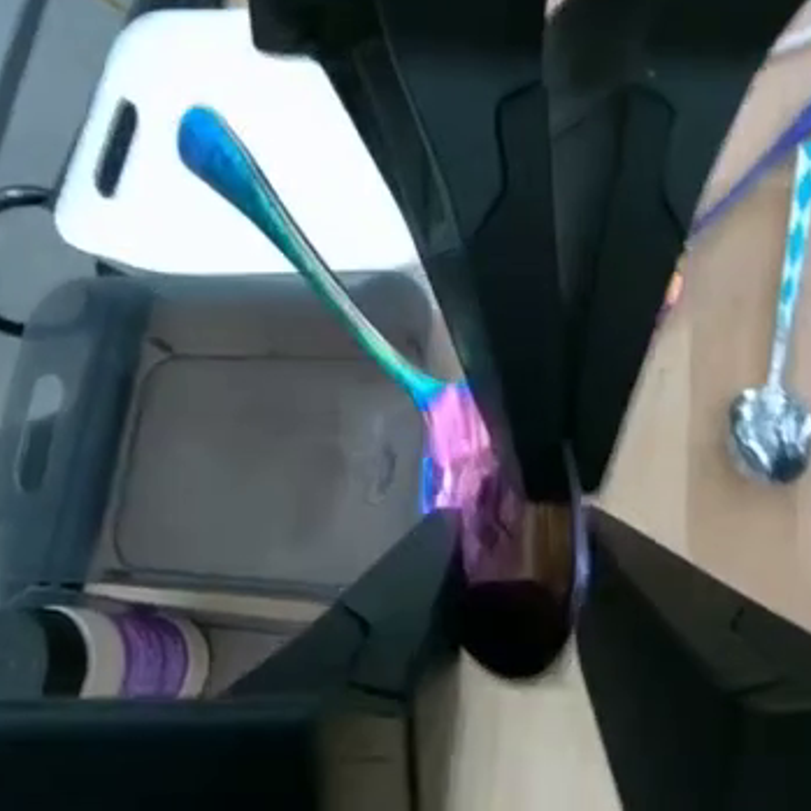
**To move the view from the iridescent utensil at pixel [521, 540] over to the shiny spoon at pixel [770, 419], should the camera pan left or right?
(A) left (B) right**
(B)

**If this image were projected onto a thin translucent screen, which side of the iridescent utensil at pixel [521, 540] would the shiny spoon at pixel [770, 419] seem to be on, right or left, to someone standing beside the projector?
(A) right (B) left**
(A)

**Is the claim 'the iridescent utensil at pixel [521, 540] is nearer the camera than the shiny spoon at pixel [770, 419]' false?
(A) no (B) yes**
(A)

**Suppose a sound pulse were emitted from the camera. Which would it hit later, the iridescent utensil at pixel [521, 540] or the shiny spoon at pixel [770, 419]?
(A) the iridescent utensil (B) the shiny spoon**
(B)

